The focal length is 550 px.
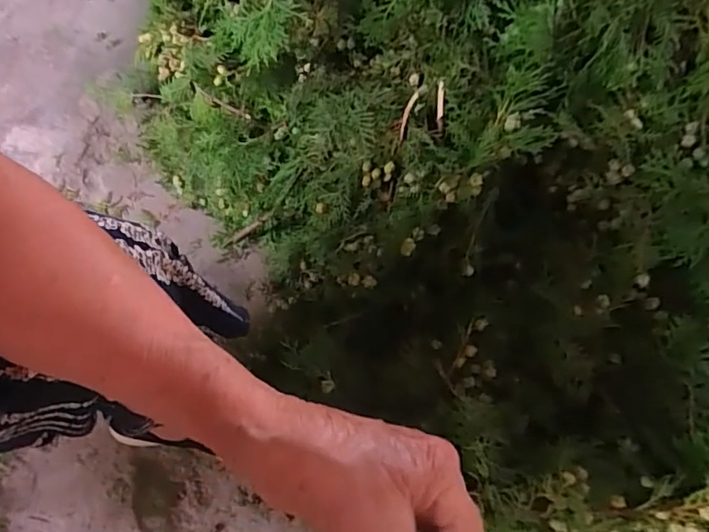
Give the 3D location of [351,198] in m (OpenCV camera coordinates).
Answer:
(-0.010, -0.079, 0.655)

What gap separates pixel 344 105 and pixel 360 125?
3.0 centimetres

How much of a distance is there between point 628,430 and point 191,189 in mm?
586

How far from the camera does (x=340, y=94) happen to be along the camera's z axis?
626 millimetres

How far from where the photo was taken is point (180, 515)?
25.31 inches

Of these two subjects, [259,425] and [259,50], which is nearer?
[259,425]

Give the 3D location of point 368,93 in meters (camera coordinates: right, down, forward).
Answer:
(0.010, -0.192, 0.623)

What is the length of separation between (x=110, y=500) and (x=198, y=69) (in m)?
0.554

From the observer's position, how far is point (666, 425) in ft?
1.991

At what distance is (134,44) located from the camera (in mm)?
889

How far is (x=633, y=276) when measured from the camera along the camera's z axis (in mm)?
573

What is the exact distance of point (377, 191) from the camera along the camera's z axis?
66.1 cm

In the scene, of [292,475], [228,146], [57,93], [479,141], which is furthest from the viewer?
[57,93]

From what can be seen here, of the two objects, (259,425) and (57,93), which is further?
(57,93)

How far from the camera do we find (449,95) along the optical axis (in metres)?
0.606

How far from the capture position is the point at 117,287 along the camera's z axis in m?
0.241

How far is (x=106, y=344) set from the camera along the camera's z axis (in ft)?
0.764

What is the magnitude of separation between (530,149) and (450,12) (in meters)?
0.198

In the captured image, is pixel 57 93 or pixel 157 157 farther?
pixel 57 93

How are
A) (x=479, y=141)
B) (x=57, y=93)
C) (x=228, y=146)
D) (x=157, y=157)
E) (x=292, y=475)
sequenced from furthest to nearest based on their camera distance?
(x=57, y=93), (x=157, y=157), (x=228, y=146), (x=479, y=141), (x=292, y=475)

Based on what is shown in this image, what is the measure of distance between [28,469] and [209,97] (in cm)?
53.3

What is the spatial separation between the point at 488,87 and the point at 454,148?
0.070 metres

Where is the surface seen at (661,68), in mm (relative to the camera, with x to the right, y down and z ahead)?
(302, -201, 621)
